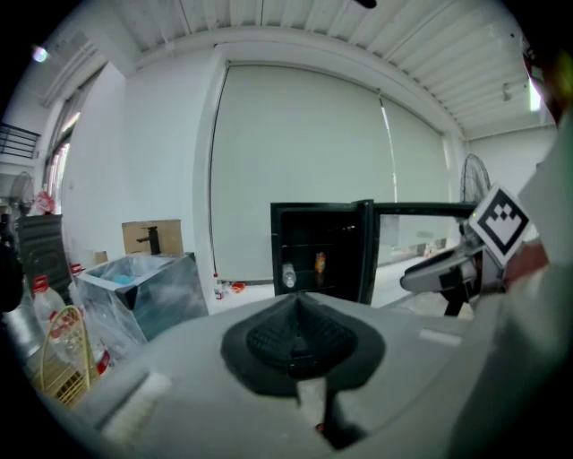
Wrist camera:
The z-distance from the camera to the surface at (341, 124) is 1.038 metres.
The surface at (354, 151) sits 1.081 metres from the camera.
The z-distance from the camera to the surface at (322, 182) is 1.058 metres.
